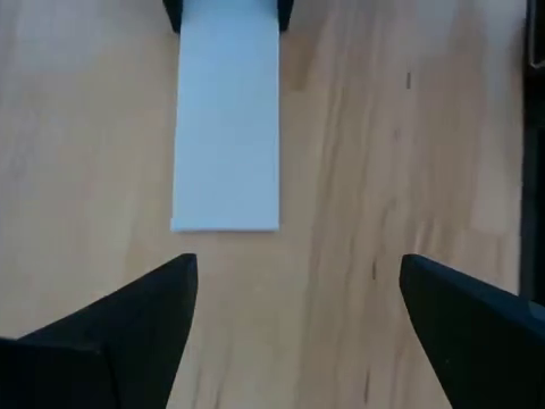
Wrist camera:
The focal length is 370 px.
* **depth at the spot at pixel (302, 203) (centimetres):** 18.0
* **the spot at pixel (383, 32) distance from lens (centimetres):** 19.6
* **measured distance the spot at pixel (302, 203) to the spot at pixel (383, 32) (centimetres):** 10.1
